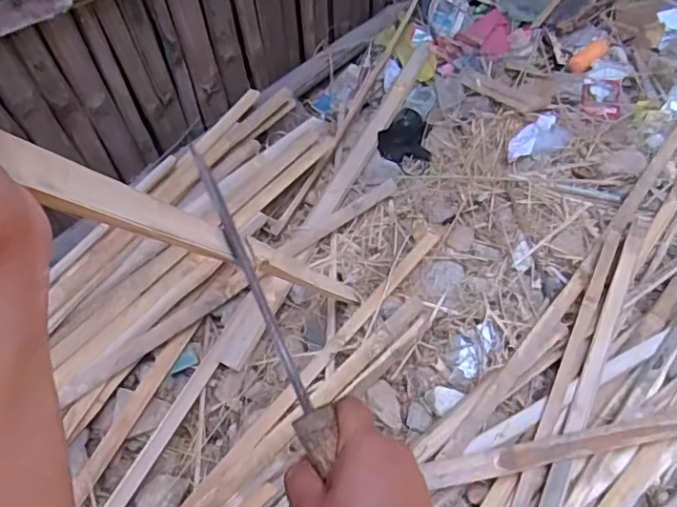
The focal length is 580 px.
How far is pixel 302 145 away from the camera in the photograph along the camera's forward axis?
93.0 centimetres

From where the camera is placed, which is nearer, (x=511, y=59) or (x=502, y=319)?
(x=502, y=319)

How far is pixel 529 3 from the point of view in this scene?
123.4cm

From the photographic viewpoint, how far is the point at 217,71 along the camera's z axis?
939 millimetres

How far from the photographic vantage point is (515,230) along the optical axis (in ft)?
2.942

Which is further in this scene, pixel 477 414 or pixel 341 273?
pixel 341 273

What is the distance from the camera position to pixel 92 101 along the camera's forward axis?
792 millimetres

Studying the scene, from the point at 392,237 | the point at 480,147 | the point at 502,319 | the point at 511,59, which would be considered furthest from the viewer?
the point at 511,59

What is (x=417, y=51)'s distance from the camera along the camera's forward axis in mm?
1137

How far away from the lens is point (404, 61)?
113.8 cm

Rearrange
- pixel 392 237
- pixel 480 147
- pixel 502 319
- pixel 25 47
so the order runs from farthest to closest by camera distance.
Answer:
1. pixel 480 147
2. pixel 392 237
3. pixel 502 319
4. pixel 25 47

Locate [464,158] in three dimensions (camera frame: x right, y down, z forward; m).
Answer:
(0.217, -0.163, 0.991)

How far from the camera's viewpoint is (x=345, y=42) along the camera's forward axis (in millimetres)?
1142

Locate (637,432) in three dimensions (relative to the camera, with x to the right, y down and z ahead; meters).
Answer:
(0.353, 0.211, 0.682)

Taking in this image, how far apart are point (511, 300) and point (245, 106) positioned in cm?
51.6

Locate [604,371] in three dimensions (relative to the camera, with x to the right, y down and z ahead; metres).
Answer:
(0.344, 0.153, 0.748)

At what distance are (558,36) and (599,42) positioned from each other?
0.082 meters

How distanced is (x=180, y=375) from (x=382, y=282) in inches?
12.03

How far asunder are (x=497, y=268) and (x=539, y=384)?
0.592 ft

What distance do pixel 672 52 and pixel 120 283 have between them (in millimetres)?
1137

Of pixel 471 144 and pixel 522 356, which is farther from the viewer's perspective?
pixel 471 144

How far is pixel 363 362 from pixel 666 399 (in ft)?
1.257

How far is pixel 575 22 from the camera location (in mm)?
1184
